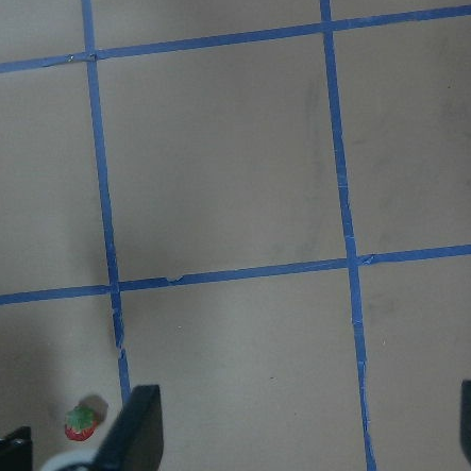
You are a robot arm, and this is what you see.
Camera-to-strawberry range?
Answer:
About 0.481 m
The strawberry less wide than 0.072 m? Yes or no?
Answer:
Yes
